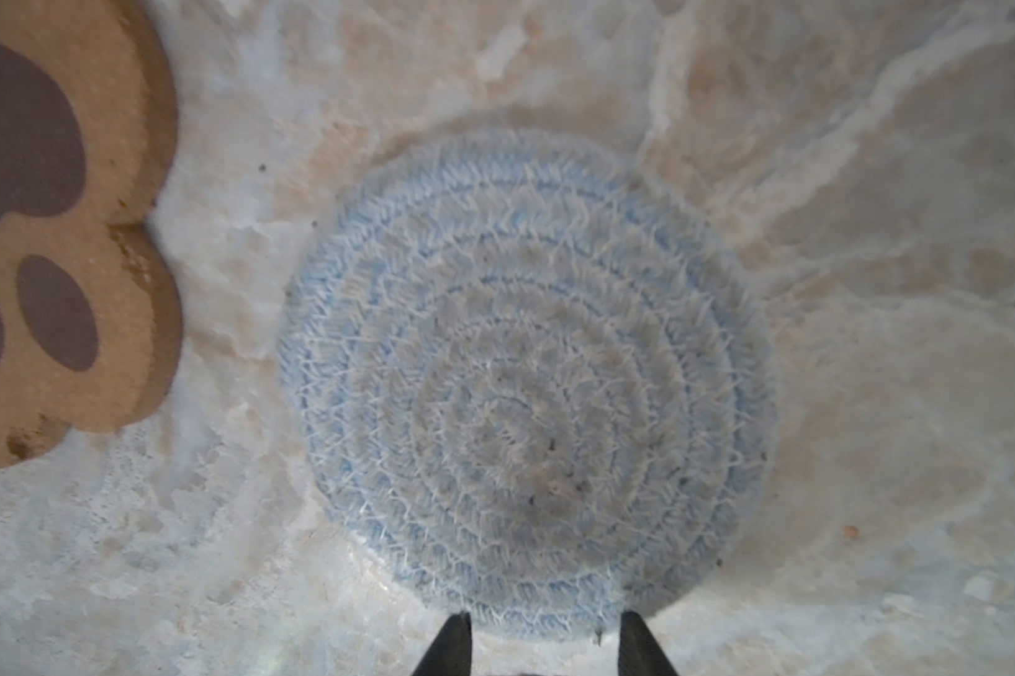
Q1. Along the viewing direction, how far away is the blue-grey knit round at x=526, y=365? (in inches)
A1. 3.8 inches

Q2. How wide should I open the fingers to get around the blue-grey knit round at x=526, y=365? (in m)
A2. 0.116 metres

